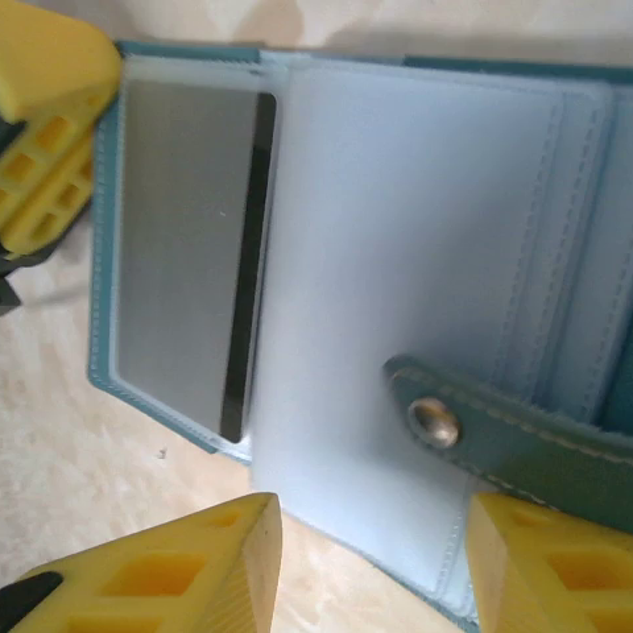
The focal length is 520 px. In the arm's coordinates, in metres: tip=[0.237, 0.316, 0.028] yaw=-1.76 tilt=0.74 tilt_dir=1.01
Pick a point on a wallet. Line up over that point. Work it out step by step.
Wallet: at (412, 197)
Going straight down, the gripper lands at: (402, 500)
Gap right in the picture ≈ 0.003 m
Gap up in the picture ≈ 0.057 m
Picture right, in the arm's axes = (cos(yaw), sin(yaw)) = (cos(-1.76), sin(-1.76)) = (-0.188, -0.982)
Picture up, in the arm's axes = (-sin(yaw), cos(yaw)) = (0.982, -0.188)
Move = gap right × picture right + gap up × picture up = 0.003 × (-0.188, -0.982) + 0.057 × (0.982, -0.188) = (0.055, -0.014) m
Target = tip + move = (0.237, 0.316) + (0.055, -0.014) = (0.292, 0.302) m
Distance to move = √(0.055² + (-0.014)²) = 0.057 m
Lined up before moving (within 0.02 m)? 0.057 ≥ 0.02, so no
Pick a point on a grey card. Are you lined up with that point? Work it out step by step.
Grey card: at (189, 249)
Going straight down, the gripper lands at: (402, 500)
Gap right in the picture ≈ -0.068 m
Gap up in the picture ≈ 0.045 m
Picture right, in the arm's axes = (cos(yaw), sin(yaw)) = (cos(-1.76), sin(-1.76)) = (-0.188, -0.982)
Picture up, in the arm's axes = (-sin(yaw), cos(yaw)) = (0.982, -0.188)
Move = gap right × picture right + gap up × picture up = -0.068 × (-0.188, -0.982) + 0.045 × (0.982, -0.188) = (0.057, 0.058) m
Target = tip + move = (0.237, 0.316) + (0.057, 0.058) = (0.294, 0.374) m
Distance to move = √(0.057² + 0.058²) = 0.081 m
Lined up (within 0.02 m)? 0.081 ≥ 0.02, so no
